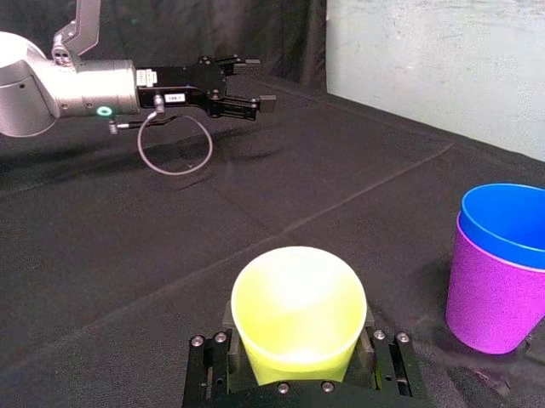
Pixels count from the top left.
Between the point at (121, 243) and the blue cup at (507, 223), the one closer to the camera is the blue cup at (507, 223).
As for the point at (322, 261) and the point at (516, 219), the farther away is the point at (516, 219).
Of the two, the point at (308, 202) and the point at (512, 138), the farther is the point at (512, 138).
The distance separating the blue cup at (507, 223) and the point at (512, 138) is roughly 57 centimetres.
